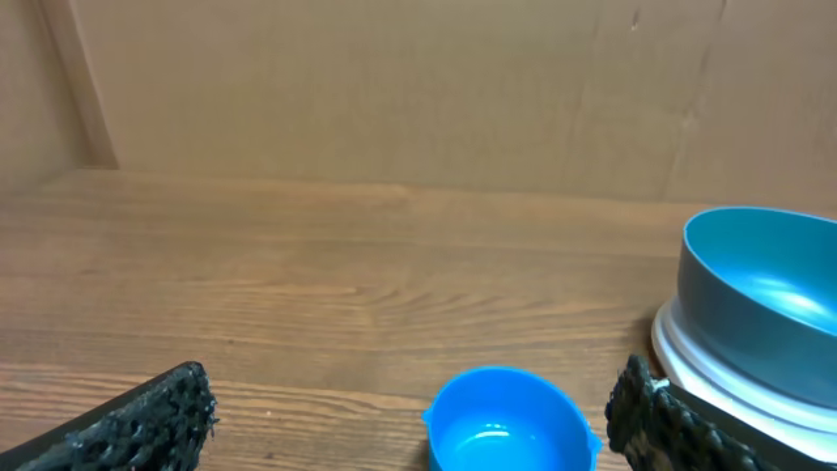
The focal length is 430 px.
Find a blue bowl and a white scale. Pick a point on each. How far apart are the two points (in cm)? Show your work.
Blue bowl: pixel (506, 424), depth: about 26.8 cm
White scale: pixel (798, 423), depth: about 25.5 cm
Difference in the image plane: about 17.4 cm
Depth difference = 26.8 - 25.5 = 1.3 cm
Distance = sqrt(difference in the image plane^2 + depth difference^2) = sqrt(17.4^2 + 1.3^2) = 17.4 cm
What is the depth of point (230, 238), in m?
0.47
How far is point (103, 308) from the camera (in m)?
0.36
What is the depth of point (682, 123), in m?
0.56
